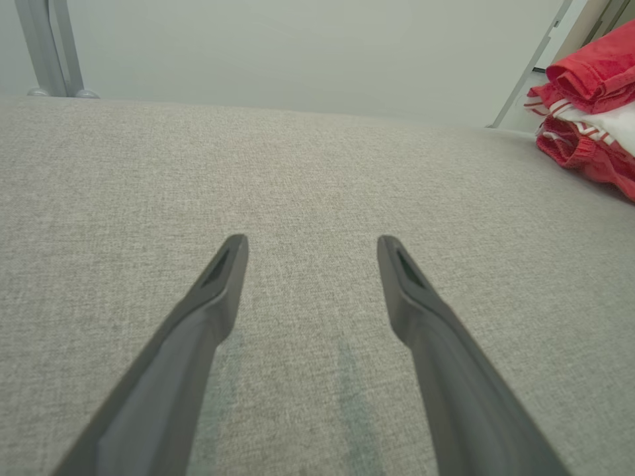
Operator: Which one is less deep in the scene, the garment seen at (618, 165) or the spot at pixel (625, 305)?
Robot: The spot at pixel (625, 305) is closer to the camera.
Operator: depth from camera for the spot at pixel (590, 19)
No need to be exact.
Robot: 283 centimeters or so.
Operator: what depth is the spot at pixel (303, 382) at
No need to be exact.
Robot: The spot at pixel (303, 382) sits about 12 centimeters away.
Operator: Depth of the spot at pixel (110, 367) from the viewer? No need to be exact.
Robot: It's about 11 centimeters away.
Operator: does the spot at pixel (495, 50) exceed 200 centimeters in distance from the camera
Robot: no
